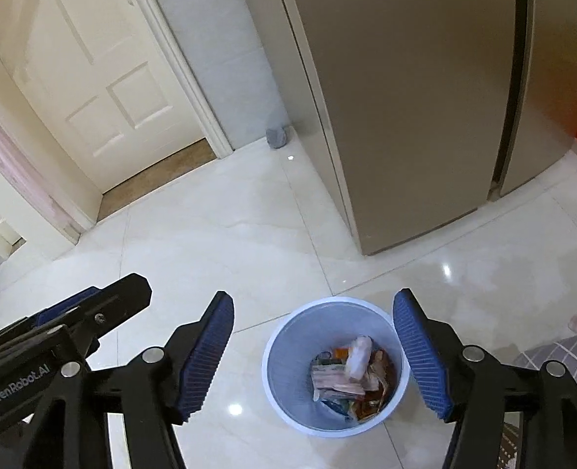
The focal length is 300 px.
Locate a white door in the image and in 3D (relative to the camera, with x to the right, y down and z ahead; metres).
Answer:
[106, 62], at (-0.846, -0.751, 1.028)

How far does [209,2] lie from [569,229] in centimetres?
140.7

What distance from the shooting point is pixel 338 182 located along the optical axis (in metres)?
0.66

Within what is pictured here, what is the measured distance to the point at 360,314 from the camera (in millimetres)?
526

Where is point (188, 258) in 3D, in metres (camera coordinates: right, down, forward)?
(-0.355, 0.087, 1.043)

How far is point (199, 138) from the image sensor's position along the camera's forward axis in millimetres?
1461

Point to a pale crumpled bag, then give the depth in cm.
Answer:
(358, 357), 58.4 cm

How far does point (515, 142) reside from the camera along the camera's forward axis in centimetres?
58.7

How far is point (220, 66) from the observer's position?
3.328 feet

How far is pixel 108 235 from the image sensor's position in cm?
129.5

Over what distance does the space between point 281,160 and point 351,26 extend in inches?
33.40

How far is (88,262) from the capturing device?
1240mm

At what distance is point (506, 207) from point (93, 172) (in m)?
1.94

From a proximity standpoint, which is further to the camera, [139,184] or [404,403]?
[139,184]

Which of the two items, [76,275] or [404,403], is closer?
[404,403]

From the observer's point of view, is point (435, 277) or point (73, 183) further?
point (73, 183)

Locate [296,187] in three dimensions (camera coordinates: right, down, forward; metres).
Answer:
(0.026, -0.168, 1.068)

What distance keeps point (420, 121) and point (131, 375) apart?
56.2 centimetres

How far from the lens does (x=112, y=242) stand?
1.25m
